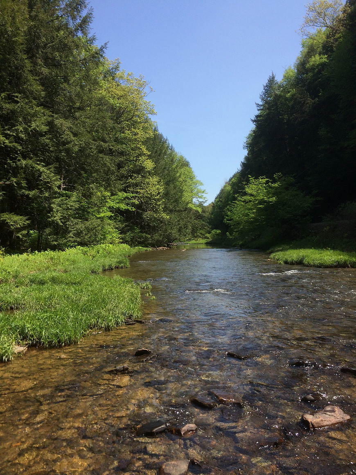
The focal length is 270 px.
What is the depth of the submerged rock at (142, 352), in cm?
543.4
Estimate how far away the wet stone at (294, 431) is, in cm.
320.7
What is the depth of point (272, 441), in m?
3.05
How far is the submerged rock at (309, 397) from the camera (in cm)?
382.0
